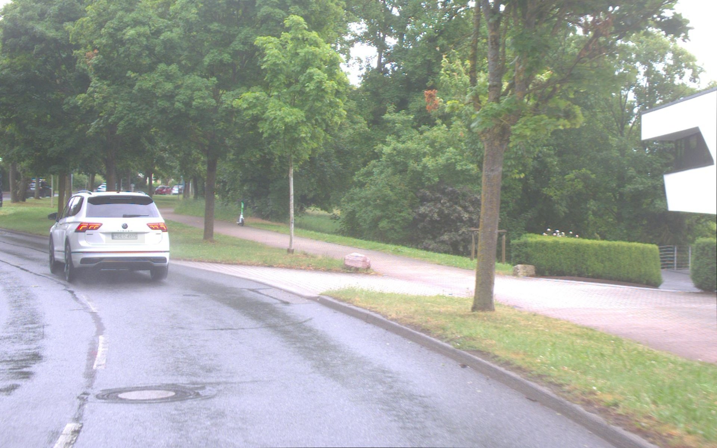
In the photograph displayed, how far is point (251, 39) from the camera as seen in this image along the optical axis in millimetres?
34597

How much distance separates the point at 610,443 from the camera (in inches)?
314

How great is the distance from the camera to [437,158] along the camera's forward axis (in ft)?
172

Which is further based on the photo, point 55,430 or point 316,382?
point 316,382

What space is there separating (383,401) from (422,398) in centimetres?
32

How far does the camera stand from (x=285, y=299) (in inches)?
735

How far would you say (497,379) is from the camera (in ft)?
36.1

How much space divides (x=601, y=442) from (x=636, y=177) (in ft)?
191

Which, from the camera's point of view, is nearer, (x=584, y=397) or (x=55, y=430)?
(x=55, y=430)

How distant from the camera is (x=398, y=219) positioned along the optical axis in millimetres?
52622

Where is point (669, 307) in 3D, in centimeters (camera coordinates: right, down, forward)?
(524, 146, 2140)

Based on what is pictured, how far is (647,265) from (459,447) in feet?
81.8

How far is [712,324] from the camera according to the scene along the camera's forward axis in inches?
697

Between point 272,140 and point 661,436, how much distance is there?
28140 millimetres

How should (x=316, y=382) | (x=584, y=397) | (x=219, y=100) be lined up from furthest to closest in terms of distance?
(x=219, y=100) > (x=316, y=382) > (x=584, y=397)

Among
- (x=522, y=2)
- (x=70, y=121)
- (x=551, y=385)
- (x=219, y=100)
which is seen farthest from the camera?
(x=70, y=121)

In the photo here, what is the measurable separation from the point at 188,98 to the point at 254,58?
4.41m

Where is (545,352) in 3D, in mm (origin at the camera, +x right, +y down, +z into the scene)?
(1652, 1158, 11179)

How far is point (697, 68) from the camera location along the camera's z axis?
200 feet

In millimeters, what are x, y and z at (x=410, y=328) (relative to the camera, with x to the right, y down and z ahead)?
(602, 1207, 14249)

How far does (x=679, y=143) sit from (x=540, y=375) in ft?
175

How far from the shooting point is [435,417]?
356 inches

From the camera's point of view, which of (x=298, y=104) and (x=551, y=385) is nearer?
(x=551, y=385)
